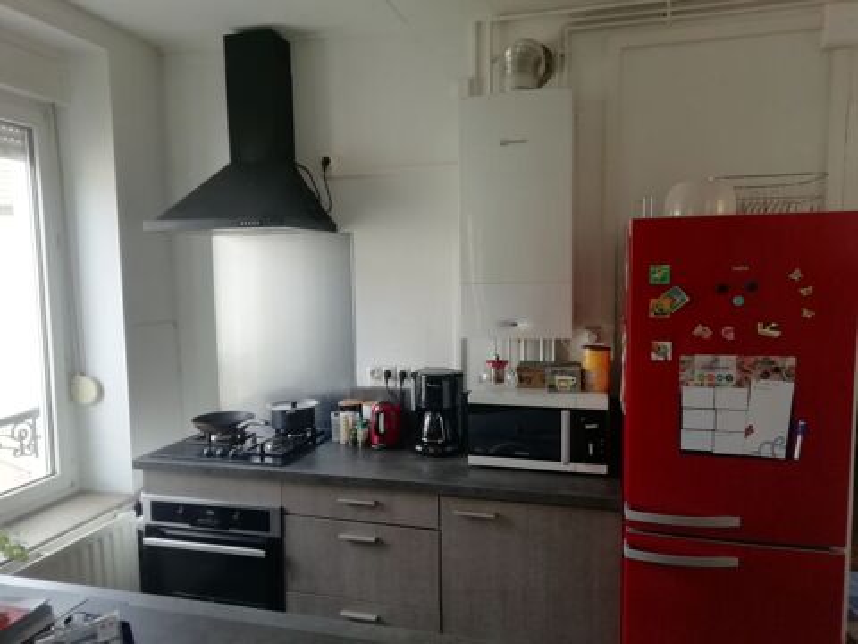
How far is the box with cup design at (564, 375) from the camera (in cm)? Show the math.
Edges: (546, 377), (582, 377)
Physical span ~ 13.1 cm
Span in the image = 582 - 546 = 36 px
Focal length ~ 640 px
Depth = focal length * physical span / span in the image = 640 * 13.1 / 36 = 232.9 cm
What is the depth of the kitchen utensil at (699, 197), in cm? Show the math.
Edges: (664, 199), (736, 196)
Physical span ~ 22.7 cm
Span in the image = sqrt((736 - 664)**2 + (199 - 196)**2) = 72 px
Depth = focal length * physical span / span in the image = 640 * 22.7 / 72 = 201.8 cm
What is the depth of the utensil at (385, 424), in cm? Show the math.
Edges: (385, 400), (385, 448)
Physical span ~ 19.8 cm
Span in the image = 448 - 400 = 48 px
Depth = focal length * physical span / span in the image = 640 * 19.8 / 48 = 264.0 cm
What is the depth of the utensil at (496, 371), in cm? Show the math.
Edges: (497, 354), (497, 384)
Physical span ~ 11.5 cm
Span in the image = 384 - 354 = 30 px
Depth = focal length * physical span / span in the image = 640 * 11.5 / 30 = 245.3 cm
